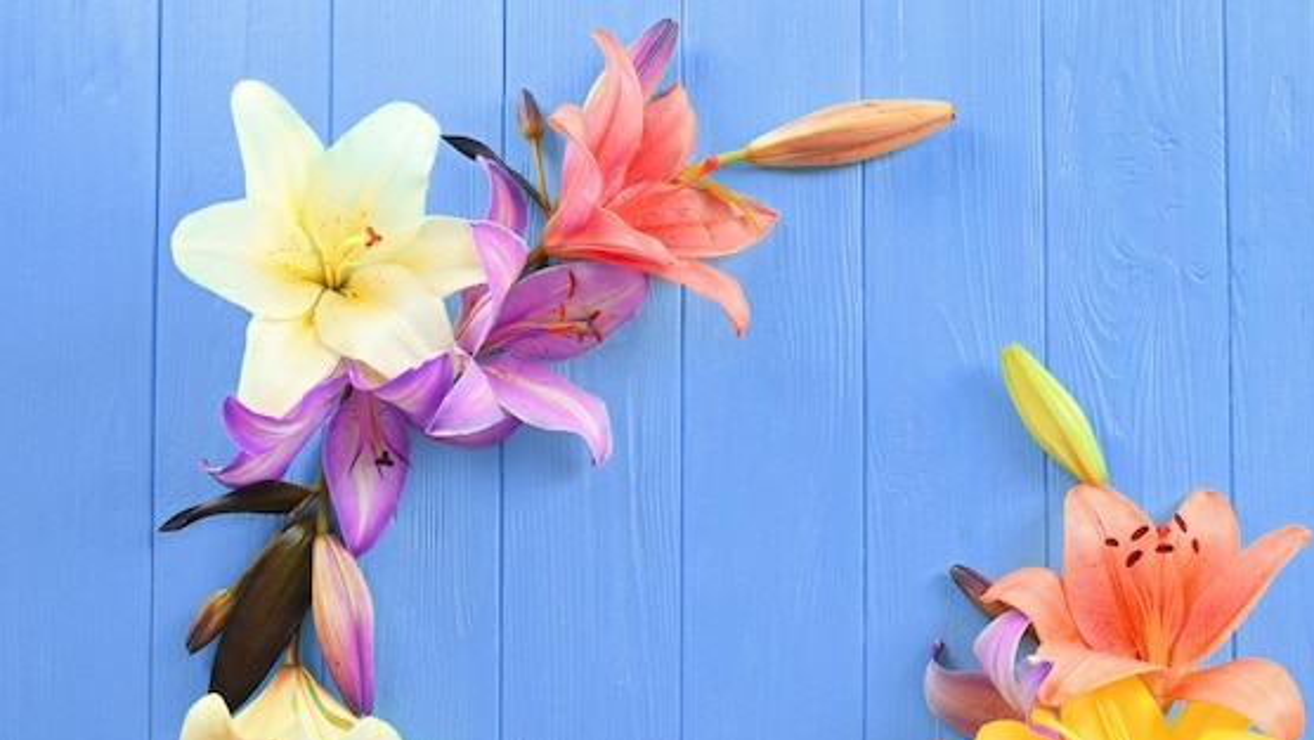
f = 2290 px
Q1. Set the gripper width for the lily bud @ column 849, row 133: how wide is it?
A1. 25 mm

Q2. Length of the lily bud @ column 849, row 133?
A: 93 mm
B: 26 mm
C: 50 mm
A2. A

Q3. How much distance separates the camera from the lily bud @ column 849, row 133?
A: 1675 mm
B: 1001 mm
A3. B

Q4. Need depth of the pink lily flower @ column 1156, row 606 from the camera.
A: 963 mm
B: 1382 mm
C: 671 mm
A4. A

